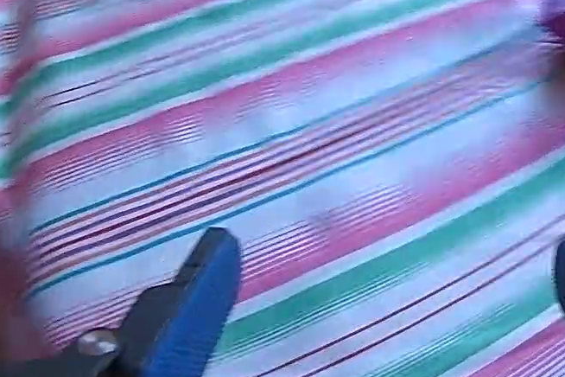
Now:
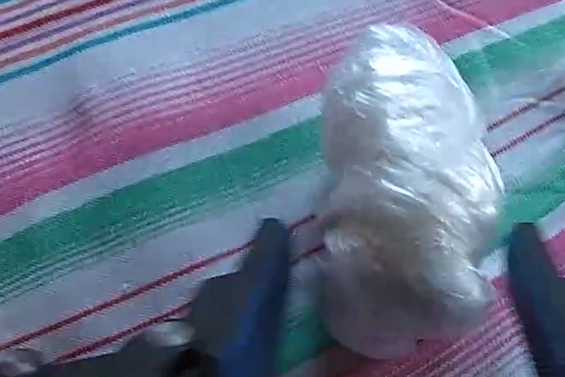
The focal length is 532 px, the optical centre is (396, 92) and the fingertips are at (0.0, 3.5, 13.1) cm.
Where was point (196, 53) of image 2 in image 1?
[400, 174]
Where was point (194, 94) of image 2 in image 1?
[402, 201]
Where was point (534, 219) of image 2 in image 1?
out of view
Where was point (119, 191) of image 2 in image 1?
[360, 266]
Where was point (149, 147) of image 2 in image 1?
[377, 237]
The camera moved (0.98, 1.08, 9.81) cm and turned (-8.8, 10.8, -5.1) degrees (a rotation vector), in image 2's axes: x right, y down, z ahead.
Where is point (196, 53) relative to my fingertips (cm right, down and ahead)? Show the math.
In image 1: (400, 174)
Lens distortion: too large to triangulate
Depth by eye ≈ 14.6 cm
Right of the camera ≈ -5.8 cm
Down from the camera ≈ -1.1 cm
Offset = (right, down, depth) − fingertips = (-5.8, -1.1, 14.6) − (0.0, 3.5, 13.1) = (-5.8, -4.6, 1.5) cm
Is that point where the fingertips would close? no
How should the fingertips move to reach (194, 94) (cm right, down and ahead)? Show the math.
In image 1: (402, 201)
Lens distortion: too large to triangulate
Depth by eye ≈ 13.9 cm
Right of the camera ≈ -5.5 cm
Down from the camera ≈ 0.1 cm
Offset = (right, down, depth) − fingertips = (-5.5, 0.1, 13.9) − (0.0, 3.5, 13.1) = (-5.5, -3.4, 0.8) cm
Is that point where the fingertips would close? no
